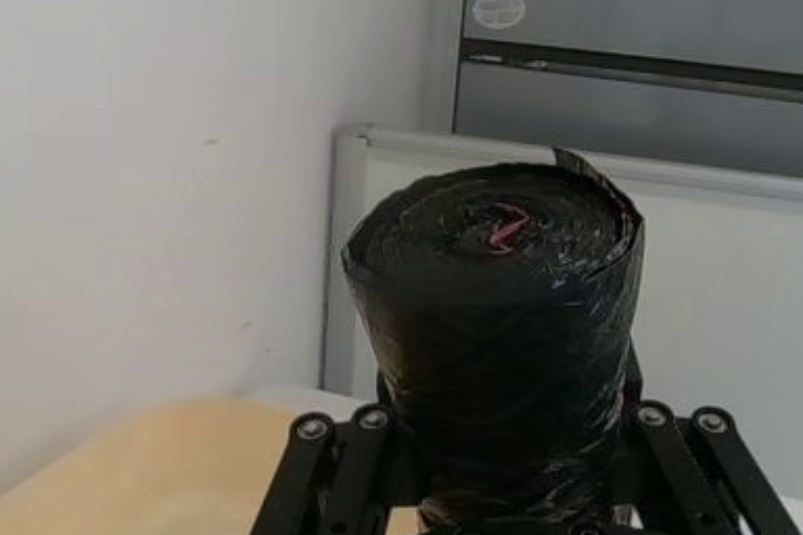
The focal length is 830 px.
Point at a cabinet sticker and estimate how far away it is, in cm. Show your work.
Position in the image: (500, 11)
Edge pixels: (471, 10), (525, 10)
Size in the image = 525 - 471 = 54 px
Physical size ≈ 7.7 cm
Distance from the camera = focal length × physical size / size in the image = 830 × 7.7 / 54 = 118.4 cm
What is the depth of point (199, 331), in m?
0.67
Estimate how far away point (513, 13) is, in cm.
116.2
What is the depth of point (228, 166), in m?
0.67
